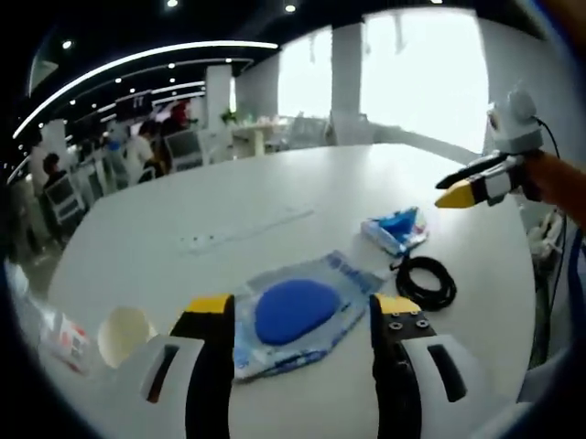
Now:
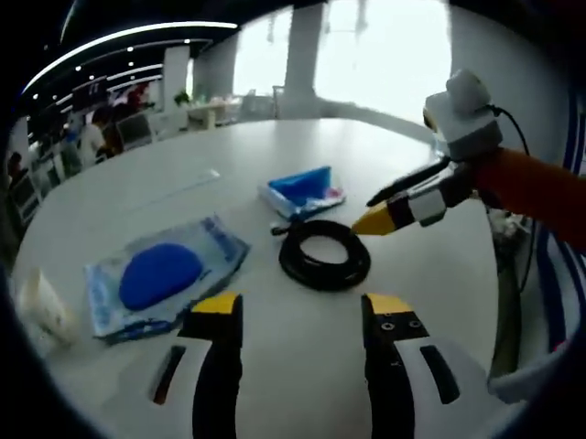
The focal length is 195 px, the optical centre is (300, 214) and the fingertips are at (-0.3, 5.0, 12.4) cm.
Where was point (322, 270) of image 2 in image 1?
[425, 296]
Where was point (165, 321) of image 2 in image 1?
[316, 351]
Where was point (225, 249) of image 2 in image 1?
[360, 283]
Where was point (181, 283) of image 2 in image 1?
[325, 314]
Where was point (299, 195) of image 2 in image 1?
[399, 233]
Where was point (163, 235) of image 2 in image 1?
[288, 271]
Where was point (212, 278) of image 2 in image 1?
[356, 309]
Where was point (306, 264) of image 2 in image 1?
[417, 293]
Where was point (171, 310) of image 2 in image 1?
[321, 340]
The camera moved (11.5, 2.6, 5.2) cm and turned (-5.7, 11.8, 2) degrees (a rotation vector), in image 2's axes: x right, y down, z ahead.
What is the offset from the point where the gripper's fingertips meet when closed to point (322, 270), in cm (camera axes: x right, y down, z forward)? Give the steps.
Same point in image 1: (425, 296)
Lens distortion: too large to triangulate
Estimated depth ≈ 20.4 cm
Right of the camera ≈ 2.4 cm
Down from the camera ≈ 6.0 cm
From the fingertips = (right, down, depth) - fingertips = (2.4, 6.0, 20.4) - (-0.3, 5.0, 12.4) = (2.7, 1.0, 8.0) cm
Between the fingers? no
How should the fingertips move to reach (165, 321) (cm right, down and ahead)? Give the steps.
Same point in image 1: (316, 351)
Lens distortion: too large to triangulate
Estimated depth ≈ 13.0 cm
Right of the camera ≈ -12.9 cm
Down from the camera ≈ 10.2 cm
From the fingertips = (right, down, depth) - fingertips = (-12.9, 10.2, 13.0) - (-0.3, 5.0, 12.4) = (-12.6, 5.2, 0.6) cm
Between the fingers? no
